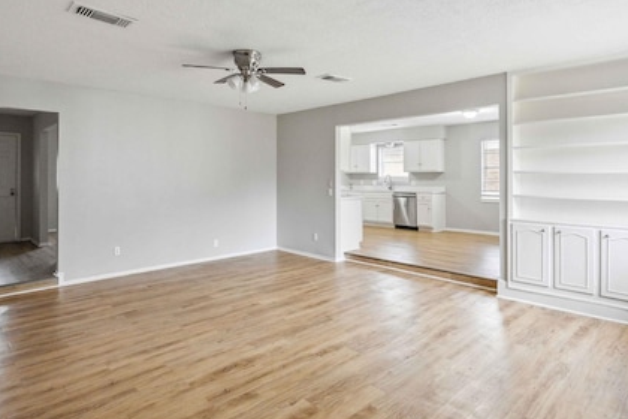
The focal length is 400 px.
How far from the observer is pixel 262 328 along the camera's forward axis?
3.64 m

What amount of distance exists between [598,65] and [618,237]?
170 centimetres

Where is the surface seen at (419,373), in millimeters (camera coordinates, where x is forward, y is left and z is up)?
(2829, -716, -1103)

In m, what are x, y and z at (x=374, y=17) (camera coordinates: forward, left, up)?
(2.86, -0.44, 1.42)

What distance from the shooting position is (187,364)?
297 cm

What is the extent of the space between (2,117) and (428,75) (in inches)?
297

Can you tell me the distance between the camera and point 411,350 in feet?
10.4

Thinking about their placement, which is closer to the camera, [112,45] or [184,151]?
[112,45]

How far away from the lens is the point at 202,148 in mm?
6274

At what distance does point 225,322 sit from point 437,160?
6.91 m

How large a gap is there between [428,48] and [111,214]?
14.5 ft

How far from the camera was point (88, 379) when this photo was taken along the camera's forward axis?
2747 millimetres

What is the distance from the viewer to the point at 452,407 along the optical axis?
243 centimetres

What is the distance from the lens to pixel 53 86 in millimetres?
4740

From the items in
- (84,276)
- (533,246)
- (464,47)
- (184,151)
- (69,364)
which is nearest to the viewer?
(69,364)

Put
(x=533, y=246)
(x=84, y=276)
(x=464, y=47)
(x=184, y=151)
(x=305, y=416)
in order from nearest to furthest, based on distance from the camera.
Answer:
1. (x=305, y=416)
2. (x=464, y=47)
3. (x=533, y=246)
4. (x=84, y=276)
5. (x=184, y=151)

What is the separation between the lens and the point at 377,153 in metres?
10.7

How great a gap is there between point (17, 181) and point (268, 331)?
6.76 meters

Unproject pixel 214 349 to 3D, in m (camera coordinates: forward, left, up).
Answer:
(3.22, 0.78, -1.08)

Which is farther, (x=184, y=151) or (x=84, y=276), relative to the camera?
(x=184, y=151)

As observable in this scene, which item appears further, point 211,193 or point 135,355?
point 211,193

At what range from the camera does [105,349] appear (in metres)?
3.22

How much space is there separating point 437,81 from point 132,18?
3.48m
